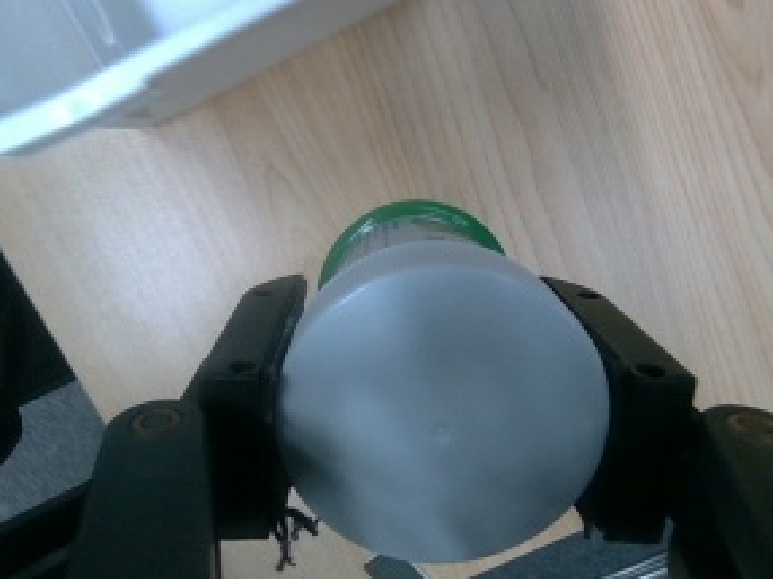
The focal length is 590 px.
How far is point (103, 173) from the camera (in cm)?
25.9
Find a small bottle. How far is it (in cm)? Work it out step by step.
Location: (443, 405)
Endpoints: (319, 515), (540, 283)
Span in the image = √((540 - 319)² + (515 - 283)²) = 320 px
Real span ≈ 4.4 cm
Distance from the camera = focal length · real span / span in the image = 590 · 4.4 / 320 = 8.1 cm
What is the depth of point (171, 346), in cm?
27.9
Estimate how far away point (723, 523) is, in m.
0.062
